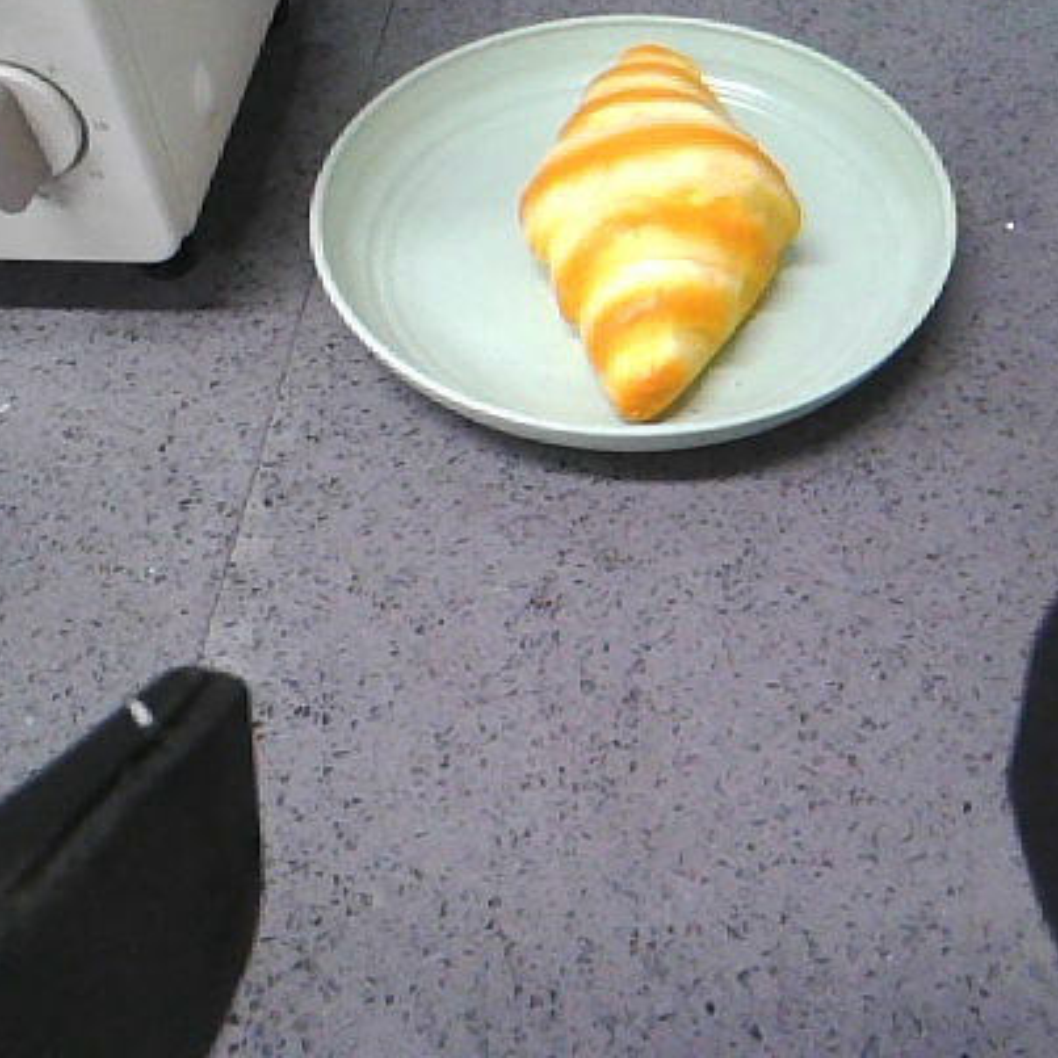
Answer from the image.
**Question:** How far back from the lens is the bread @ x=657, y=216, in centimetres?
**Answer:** 36.6 centimetres

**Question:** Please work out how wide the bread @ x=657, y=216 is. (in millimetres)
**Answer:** 73 millimetres

